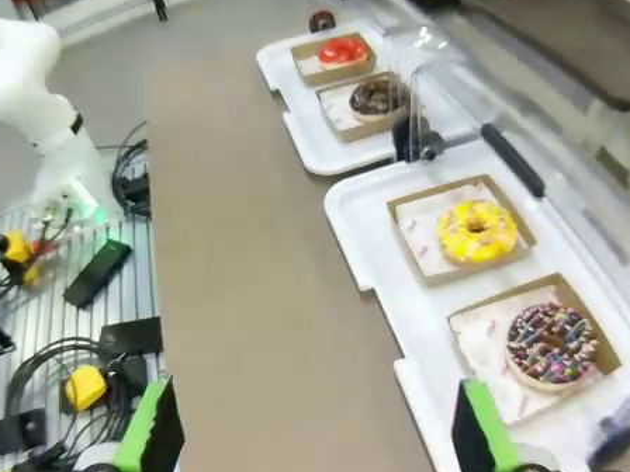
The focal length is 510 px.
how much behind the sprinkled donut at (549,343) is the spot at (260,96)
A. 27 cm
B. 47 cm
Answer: B
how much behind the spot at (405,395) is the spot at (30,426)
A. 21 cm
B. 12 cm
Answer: A
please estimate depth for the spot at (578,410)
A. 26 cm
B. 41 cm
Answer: B
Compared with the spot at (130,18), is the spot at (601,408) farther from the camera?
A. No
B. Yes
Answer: A
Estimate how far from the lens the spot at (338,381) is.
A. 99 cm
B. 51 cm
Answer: B
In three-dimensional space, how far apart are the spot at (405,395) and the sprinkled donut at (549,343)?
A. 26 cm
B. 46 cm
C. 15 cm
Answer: C
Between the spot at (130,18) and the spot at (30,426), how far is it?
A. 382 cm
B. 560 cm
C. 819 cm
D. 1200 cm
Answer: A
